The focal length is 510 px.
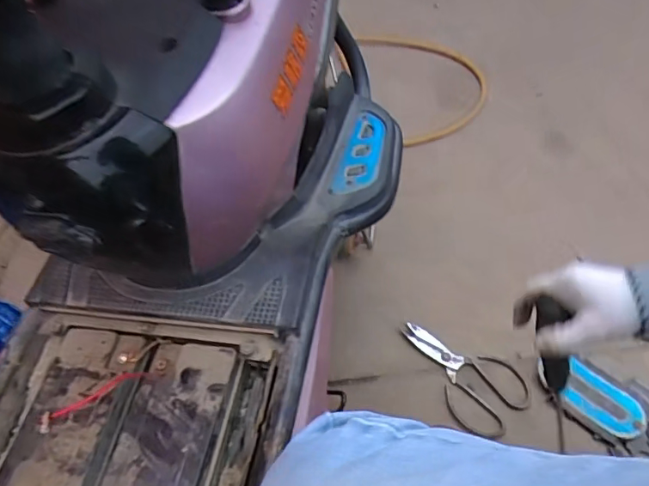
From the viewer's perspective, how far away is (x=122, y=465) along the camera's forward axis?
38.1 centimetres

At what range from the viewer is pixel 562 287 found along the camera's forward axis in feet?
1.428

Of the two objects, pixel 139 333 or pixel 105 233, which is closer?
pixel 105 233

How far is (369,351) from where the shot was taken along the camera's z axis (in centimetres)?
76.6

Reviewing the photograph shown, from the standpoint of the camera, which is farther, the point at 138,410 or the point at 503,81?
the point at 503,81

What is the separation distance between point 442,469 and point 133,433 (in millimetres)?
241

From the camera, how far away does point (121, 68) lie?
1.040 feet

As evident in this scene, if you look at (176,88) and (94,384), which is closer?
(176,88)

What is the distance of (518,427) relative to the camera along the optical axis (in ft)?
2.192

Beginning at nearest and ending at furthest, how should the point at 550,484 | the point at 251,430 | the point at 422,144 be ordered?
1. the point at 550,484
2. the point at 251,430
3. the point at 422,144

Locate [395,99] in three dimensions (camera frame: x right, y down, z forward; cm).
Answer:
(19.2, -38.4, 134.2)

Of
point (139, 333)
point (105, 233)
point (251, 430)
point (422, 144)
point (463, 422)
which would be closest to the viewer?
point (105, 233)

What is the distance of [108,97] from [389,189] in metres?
0.339

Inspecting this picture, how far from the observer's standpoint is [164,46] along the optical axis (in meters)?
0.334

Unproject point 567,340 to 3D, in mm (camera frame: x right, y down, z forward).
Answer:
(207, 83, 420)

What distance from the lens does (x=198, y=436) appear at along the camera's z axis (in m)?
0.386

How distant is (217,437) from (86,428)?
0.101 m

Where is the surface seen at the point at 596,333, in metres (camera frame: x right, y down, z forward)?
(0.227, 0.075, 0.409)

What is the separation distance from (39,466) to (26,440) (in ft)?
0.085

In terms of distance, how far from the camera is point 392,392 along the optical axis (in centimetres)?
72.6

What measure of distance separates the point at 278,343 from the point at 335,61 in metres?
0.404

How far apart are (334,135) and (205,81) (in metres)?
0.277

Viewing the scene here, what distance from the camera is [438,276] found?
89.2 centimetres
